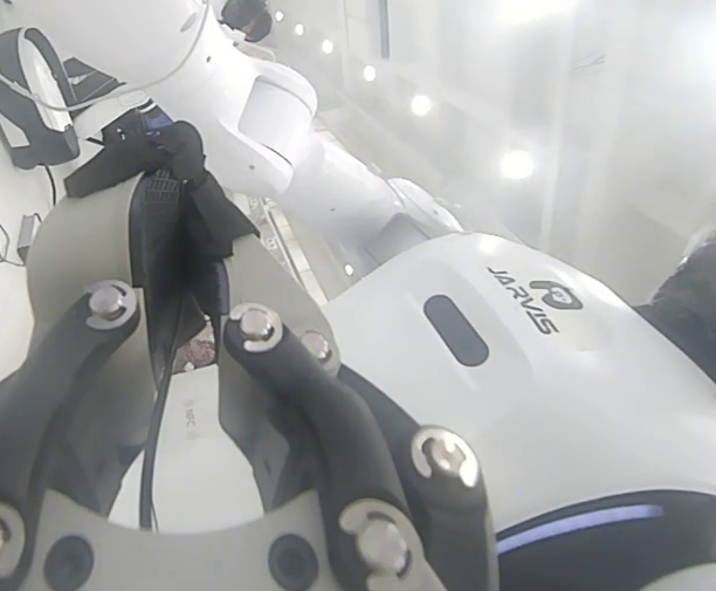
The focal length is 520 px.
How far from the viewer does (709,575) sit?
0.423 m

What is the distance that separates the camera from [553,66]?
169.39 inches

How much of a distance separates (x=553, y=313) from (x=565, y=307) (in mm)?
13

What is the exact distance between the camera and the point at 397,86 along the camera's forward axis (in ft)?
18.887

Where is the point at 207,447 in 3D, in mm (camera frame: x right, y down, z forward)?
(-120, 117, 421)

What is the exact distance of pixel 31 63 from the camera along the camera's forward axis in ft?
6.521

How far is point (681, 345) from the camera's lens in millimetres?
571

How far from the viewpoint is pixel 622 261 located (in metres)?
4.416

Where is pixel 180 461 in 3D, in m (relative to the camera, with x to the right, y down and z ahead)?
(-0.140, 0.127, 0.413)

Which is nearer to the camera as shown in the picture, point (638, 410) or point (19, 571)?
point (19, 571)

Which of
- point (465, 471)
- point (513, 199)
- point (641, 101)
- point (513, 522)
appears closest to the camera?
point (465, 471)

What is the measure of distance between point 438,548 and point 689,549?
400mm

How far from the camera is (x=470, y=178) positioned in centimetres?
535.9

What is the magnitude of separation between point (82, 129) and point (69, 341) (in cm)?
287.4

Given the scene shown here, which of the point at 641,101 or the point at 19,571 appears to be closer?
the point at 19,571

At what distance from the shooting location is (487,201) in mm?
5293

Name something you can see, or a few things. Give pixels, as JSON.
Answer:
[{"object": "thin black strip", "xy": [162, 394]}]

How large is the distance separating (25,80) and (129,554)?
8.417ft
